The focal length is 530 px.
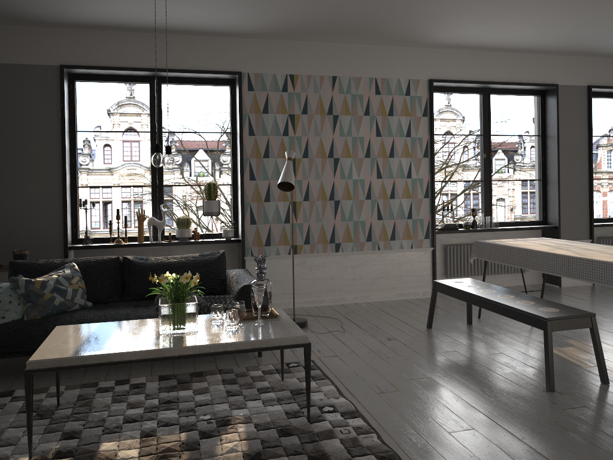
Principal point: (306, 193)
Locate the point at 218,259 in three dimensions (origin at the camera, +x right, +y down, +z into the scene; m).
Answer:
(-0.78, 0.58, 4.68)

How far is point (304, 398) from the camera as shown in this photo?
3.32 metres

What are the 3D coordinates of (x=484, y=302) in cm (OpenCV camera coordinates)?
(139, 85, 414)

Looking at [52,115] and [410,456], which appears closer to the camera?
[410,456]

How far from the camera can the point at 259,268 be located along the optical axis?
344 centimetres

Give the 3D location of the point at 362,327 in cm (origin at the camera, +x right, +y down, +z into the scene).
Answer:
(53, 127, 503)

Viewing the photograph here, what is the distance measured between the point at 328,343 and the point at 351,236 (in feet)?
5.93

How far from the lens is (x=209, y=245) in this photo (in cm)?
601

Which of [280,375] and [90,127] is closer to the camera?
[280,375]

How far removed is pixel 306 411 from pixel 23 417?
1663 millimetres

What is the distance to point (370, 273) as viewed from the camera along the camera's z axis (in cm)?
621

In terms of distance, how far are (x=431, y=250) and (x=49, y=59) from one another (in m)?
4.69

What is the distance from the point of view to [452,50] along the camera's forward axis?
6.47 m

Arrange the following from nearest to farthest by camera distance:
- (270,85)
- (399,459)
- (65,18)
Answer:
(399,459), (65,18), (270,85)

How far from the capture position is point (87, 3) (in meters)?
4.67

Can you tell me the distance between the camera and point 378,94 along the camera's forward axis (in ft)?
20.4

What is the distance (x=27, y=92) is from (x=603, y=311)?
20.6 ft

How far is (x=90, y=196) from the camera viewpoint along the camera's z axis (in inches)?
1351

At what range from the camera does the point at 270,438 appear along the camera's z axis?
2788mm

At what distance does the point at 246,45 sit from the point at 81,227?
104 ft

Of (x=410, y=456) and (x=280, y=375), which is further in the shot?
(x=280, y=375)

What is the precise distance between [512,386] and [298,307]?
112 inches

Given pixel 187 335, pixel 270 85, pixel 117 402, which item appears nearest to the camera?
pixel 187 335
